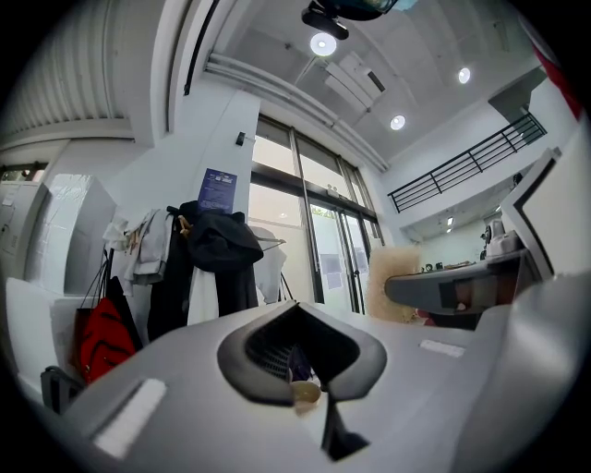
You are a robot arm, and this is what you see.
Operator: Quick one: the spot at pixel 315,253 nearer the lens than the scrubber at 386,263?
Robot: no
